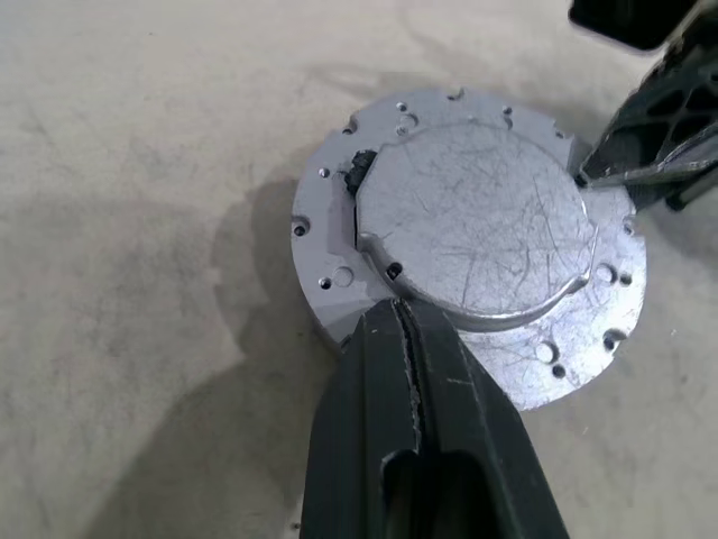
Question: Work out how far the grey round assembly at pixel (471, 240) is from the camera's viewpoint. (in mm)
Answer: It's 105 mm away.

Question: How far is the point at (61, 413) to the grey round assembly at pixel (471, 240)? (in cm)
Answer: 10.2 cm

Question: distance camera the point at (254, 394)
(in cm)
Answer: Somewhere near 11.0 cm.

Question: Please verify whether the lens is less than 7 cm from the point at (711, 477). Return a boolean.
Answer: False

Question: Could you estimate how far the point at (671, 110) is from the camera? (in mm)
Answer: Maybe 126 mm.

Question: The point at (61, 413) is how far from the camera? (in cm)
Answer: Estimated at 9.7 cm.

